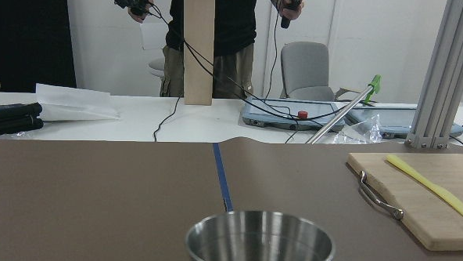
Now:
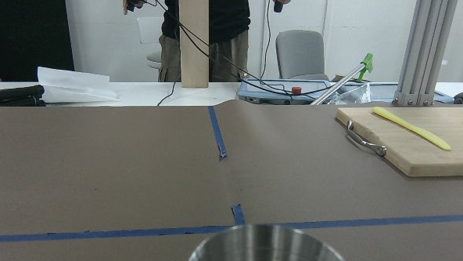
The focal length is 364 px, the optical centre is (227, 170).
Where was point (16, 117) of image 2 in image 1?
[10, 153]
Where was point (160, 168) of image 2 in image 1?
[162, 232]
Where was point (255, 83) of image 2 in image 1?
[259, 104]
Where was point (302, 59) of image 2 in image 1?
[306, 71]
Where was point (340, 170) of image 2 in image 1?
[355, 239]
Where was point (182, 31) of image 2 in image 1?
[187, 48]
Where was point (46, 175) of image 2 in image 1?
[38, 238]
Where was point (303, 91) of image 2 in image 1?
[309, 116]
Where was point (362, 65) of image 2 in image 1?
[370, 87]
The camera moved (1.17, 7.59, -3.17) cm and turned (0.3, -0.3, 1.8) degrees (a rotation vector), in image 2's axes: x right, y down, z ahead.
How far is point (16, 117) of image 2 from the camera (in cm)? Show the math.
Same point in image 1: (10, 153)
Lens distortion: small
Without the rotation = (10, 153) rotated by (-0.3, 0.3, -1.8) degrees = (12, 162)
Parallax in y = 162 - 117 = 45 px
Pixels from centre = 162 - 170 = -8 px
Depth = (focal length * move down - pixels from centre * move ahead) / parallax = (364 * 7.59 - (-8) * (-3.17)) / 45 = (2762.76 - 25.36) / 45 = 2737.4 / 45 = 60.8 cm
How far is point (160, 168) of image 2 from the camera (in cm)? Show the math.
Same point in image 1: (162, 232)
Lens distortion: small
Without the rotation = (162, 232) rotated by (-0.3, 0.3, -1.8) degrees = (166, 236)
Parallax in y = 236 - 168 = 68 px
Pixels from centre = 236 - 170 = 66 px
Depth = (focal length * move down - pixels from centre * move ahead) / parallax = (364 * 7.59 - 66 * (-3.17)) / 68 = (2762.76 - (-209.22)) / 68 = 2971.98 / 68 = 43.7 cm
